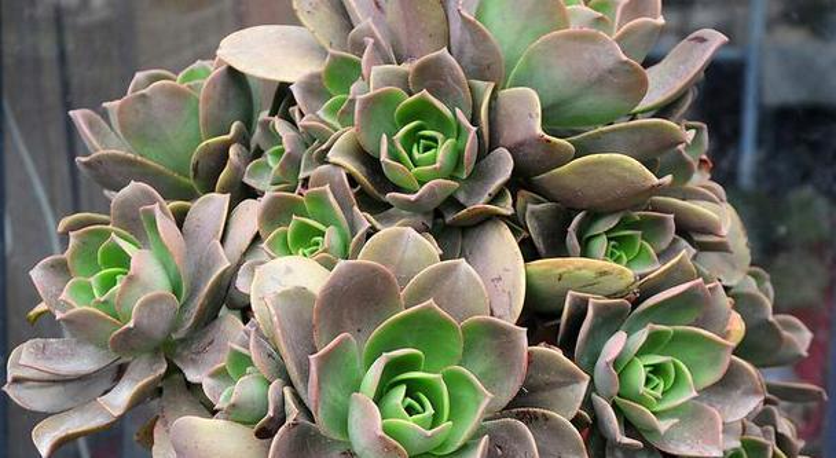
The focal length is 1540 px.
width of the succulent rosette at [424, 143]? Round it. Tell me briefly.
Roughly 0.08 m.
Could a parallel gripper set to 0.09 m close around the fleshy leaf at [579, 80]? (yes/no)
yes
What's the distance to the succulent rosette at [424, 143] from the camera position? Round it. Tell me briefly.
Its depth is about 0.64 m.
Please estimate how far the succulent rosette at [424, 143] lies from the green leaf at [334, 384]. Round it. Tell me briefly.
It's about 0.12 m.
